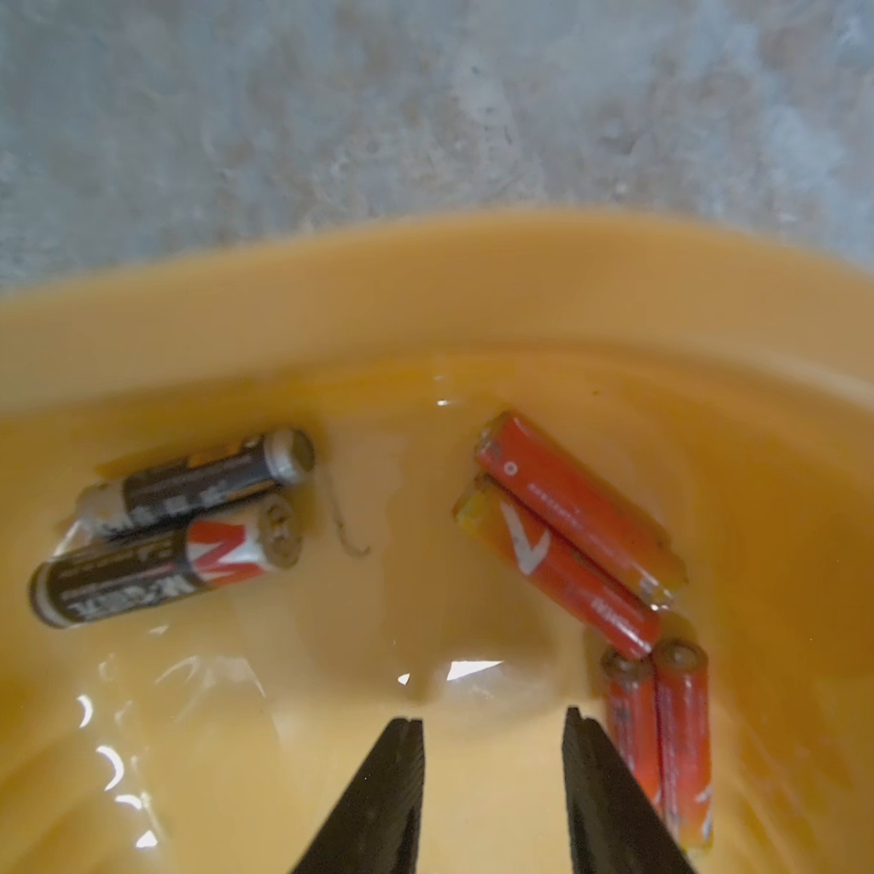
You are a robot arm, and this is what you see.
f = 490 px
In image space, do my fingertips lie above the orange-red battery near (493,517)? no
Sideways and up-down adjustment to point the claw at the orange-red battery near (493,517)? left by 1mm, then up by 41mm
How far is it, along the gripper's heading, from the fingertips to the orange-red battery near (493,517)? 8mm
